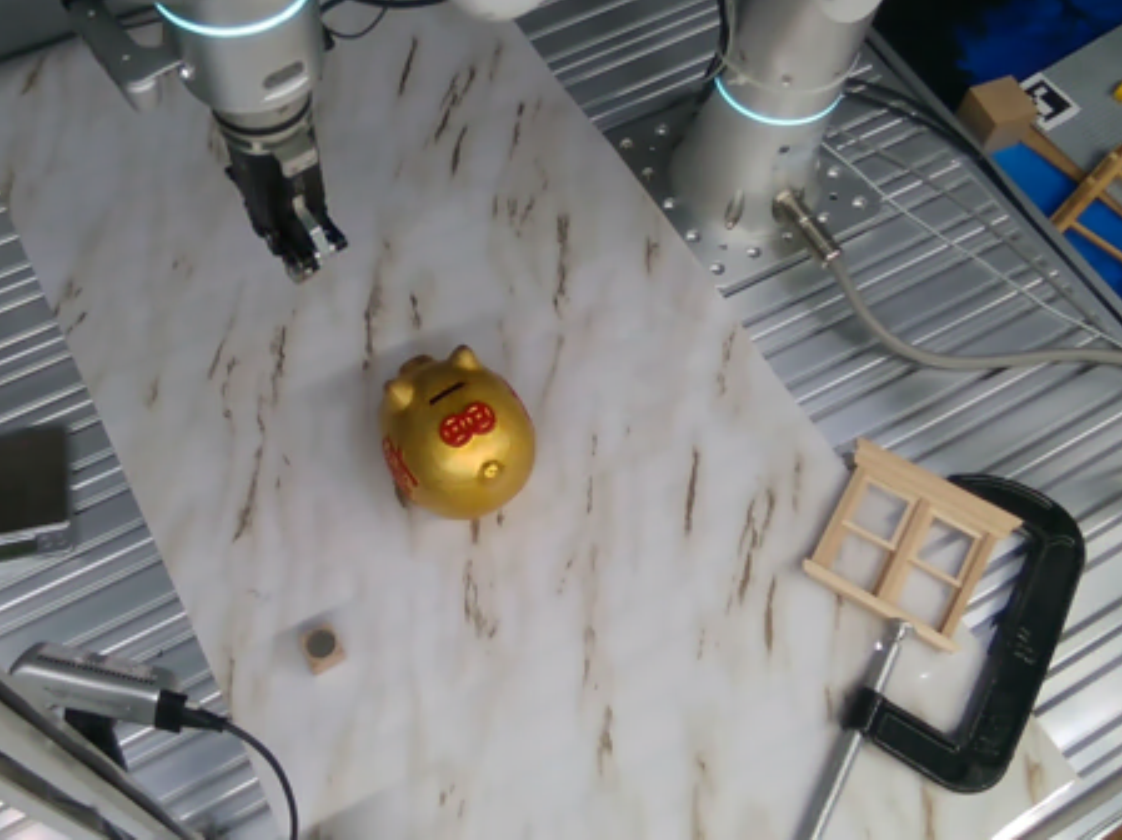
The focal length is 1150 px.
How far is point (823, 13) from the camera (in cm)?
95.7
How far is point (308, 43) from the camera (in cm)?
72.6
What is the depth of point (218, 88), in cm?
72.6
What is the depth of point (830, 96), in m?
1.06
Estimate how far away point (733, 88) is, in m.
1.07
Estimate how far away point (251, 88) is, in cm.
72.4
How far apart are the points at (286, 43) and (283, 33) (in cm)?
0.6
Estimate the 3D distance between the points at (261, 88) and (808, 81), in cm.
53.4
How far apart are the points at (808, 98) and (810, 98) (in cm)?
0.3
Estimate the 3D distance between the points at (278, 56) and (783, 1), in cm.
47.3
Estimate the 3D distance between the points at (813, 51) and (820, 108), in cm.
8.8
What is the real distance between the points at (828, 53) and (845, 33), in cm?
2.3
